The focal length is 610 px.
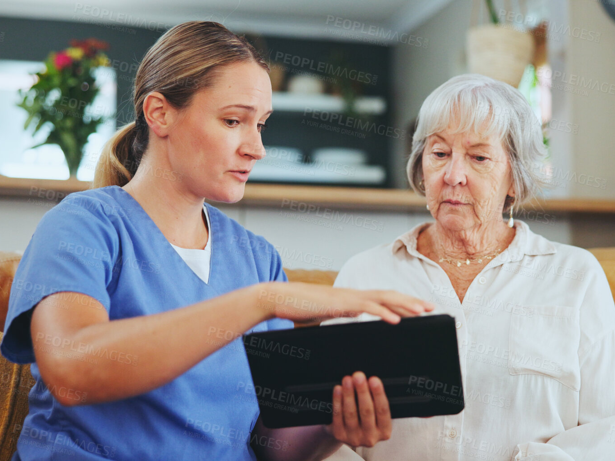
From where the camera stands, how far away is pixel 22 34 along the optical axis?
4.77 meters

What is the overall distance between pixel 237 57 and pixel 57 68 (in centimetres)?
129

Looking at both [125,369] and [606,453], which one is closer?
[125,369]

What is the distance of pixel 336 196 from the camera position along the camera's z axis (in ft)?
6.49

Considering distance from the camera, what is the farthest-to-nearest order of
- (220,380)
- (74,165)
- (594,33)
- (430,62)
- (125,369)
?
(430,62) > (594,33) > (74,165) > (220,380) > (125,369)

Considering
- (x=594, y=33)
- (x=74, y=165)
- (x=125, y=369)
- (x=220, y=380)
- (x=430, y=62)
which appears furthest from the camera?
(x=430, y=62)

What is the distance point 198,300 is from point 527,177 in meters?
0.76

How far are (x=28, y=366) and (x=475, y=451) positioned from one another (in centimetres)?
89

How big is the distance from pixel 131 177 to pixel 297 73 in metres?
3.86

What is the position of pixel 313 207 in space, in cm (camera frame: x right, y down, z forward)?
(2, -8, 207)

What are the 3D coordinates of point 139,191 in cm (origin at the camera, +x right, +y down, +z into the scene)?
(-30, -7, 109)

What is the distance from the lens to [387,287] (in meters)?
1.32

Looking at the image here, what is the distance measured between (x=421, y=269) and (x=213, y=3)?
408cm

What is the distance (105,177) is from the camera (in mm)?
1193

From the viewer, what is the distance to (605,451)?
1.10 metres

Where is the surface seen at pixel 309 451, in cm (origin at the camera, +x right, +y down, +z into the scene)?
(0, 40, 112)

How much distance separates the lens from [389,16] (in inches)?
193

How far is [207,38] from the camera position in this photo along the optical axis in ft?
3.57

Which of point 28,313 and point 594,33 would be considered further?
point 594,33

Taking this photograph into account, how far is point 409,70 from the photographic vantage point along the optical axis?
4.78 metres

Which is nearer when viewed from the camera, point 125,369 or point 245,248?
point 125,369

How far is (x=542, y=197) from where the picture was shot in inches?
61.4

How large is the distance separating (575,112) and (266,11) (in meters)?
3.02
